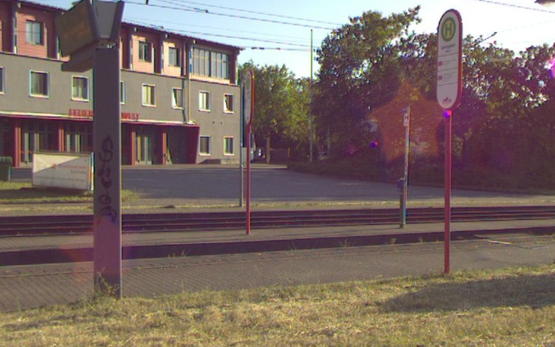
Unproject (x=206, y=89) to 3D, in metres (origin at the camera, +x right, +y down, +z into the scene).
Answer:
(-7.15, -8.20, 72.00)

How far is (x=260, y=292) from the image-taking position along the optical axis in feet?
27.9

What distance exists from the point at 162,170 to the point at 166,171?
0.32 metres

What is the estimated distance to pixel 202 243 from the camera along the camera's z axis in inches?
562

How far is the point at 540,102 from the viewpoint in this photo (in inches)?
2174

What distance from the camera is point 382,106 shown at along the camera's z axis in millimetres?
56390

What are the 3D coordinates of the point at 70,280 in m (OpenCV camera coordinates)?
(-2.70, 1.34, 9.33)

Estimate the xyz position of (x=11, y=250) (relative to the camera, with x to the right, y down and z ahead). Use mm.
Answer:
(-4655, 1294, 12502)

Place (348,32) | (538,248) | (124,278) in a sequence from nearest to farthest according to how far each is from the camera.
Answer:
1. (124,278)
2. (538,248)
3. (348,32)

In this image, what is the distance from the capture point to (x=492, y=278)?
31.0 ft

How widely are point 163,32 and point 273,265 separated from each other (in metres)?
58.5

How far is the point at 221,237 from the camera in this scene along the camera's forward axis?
1449cm

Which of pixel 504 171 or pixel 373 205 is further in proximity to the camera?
pixel 504 171

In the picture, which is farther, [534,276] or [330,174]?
[330,174]

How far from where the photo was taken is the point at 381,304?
25.4 ft

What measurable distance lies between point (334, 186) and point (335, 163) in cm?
1158

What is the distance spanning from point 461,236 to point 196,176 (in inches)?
1228

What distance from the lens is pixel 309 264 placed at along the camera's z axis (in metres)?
10.8

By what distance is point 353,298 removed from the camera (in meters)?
8.16

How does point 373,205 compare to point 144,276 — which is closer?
point 144,276

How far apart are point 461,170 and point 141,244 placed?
143ft

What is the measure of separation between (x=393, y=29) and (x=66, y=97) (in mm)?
30944

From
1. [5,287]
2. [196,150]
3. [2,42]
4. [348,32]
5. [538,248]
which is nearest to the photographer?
[5,287]
